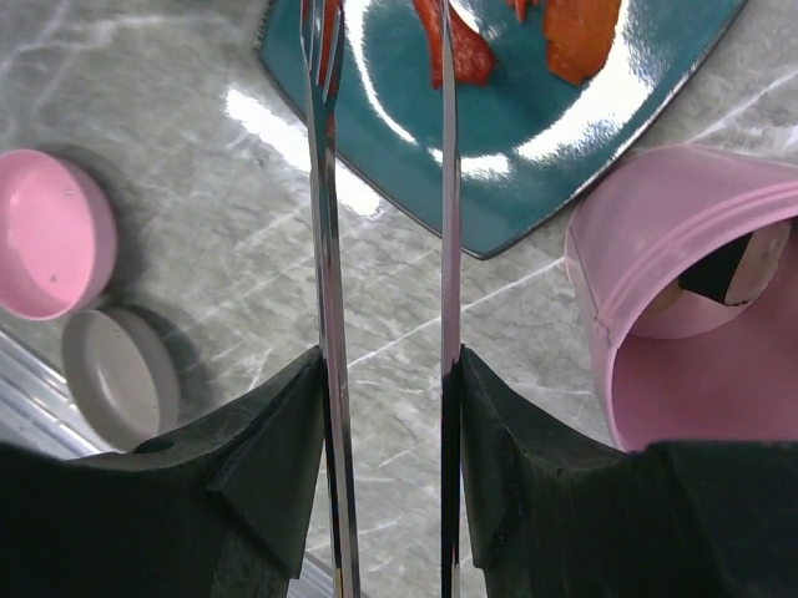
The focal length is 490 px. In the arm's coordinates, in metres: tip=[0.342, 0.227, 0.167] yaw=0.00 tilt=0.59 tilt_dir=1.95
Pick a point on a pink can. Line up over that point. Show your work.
Pink can: at (698, 324)
Going straight down, the gripper lands at: (462, 246)
Error right in the image ≈ 0.131 m
Error up in the image ≈ -0.035 m
Image right, in the arm's axes = (cos(yaw), sin(yaw)) = (cos(0.00), sin(0.00)) = (1.000, 0.000)
Image up, in the arm's axes = (-sin(yaw), cos(yaw)) = (0.000, 1.000)
Move = error right * image right + error up * image up = 0.131 * (1.000, 0.000) + (-0.035) * (0.000, 1.000) = (0.131, -0.035) m
Target = tip + move = (0.342, 0.227) + (0.131, -0.035) = (0.473, 0.192) m
Distance to move = sqrt(0.131^2 + (-0.035)^2) = 0.136 m
Lined up to begin with (within 0.02 m)? 0.136 >= 0.02, so no
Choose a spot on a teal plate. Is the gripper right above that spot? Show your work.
Teal plate: at (412, 112)
Going straight down, the gripper lands at: (462, 246)
Error right in the image ≈ -0.026 m
Error up in the image ≈ 0.073 m
Image right, in the arm's axes = (cos(yaw), sin(yaw)) = (cos(0.00), sin(0.00)) = (1.000, 0.000)
Image up, in the arm's axes = (-sin(yaw), cos(yaw)) = (0.000, 1.000)
Move = error right * image right + error up * image up = -0.026 * (1.000, 0.000) + 0.073 * (0.000, 1.000) = (-0.026, 0.073) m
Target = tip + move = (0.342, 0.227) + (-0.026, 0.073) = (0.316, 0.300) m
Distance to move = sqrt((-0.026)^2 + 0.073^2) = 0.077 m
Lined up (within 0.02 m)? 0.077 >= 0.02, so no
